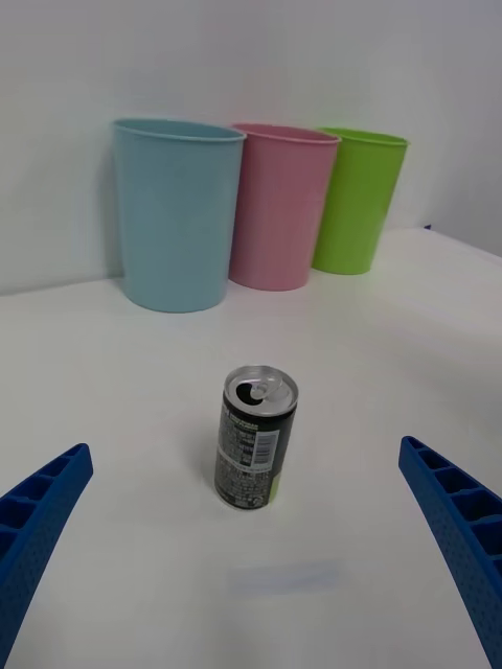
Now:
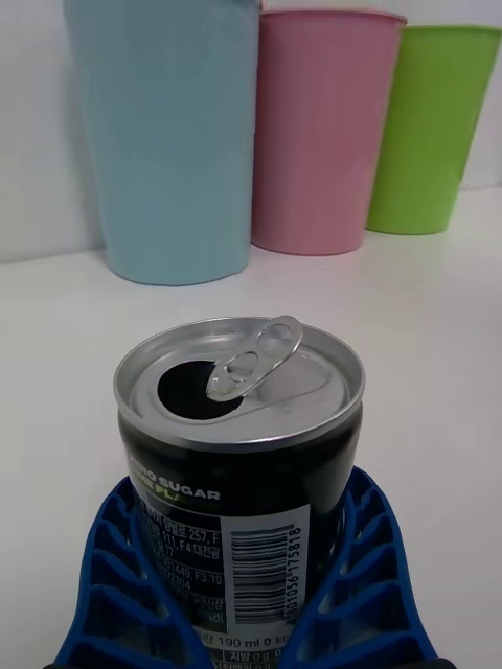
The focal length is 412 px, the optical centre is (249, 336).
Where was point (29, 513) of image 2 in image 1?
[124, 450]
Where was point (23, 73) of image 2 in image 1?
[75, 160]
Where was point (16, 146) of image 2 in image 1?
[64, 207]
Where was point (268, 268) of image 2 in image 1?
[241, 300]
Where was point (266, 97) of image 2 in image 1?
[244, 184]
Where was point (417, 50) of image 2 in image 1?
[350, 153]
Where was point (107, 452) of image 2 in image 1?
[157, 421]
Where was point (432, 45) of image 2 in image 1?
[359, 151]
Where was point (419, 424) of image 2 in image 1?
[327, 409]
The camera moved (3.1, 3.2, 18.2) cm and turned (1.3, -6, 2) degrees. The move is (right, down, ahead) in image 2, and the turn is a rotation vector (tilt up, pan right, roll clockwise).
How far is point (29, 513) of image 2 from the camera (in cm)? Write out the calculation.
Match in image 1: (124, 450)
Lens distortion: small
With the camera's turn undone = (124, 450) rotated by (-1.3, 6, -2) degrees = (173, 461)
Disparity in x = 173 − 29 = 144 px
Pixels from centre = 173 − 249 = -76 px
Depth = (focal length × move right − pixels from centre × move ahead) / disparity = (412 × 3.1 − (-76) × 18.2) / 144 = (1277.2 − (-1383.2)) / 144 = 2660.4 / 144 = 18.5 cm
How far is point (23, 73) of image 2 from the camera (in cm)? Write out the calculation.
Match in image 1: (75, 160)
Lens distortion: small
With the camera's turn undone = (75, 160) rotated by (-1.3, 6, -2) degrees = (120, 182)
Disparity in y = 182 − 73 = 109 px
Pixels from centre = 182 − 336 = -154 px
Depth = (focal length × move down − pixels from centre × move ahead) / disparity = (412 × 3.2 − (-154) × 18.2) / 109 = (1318.4 − (-2802.8)) / 109 = 4121.2 / 109 = 37.8 cm
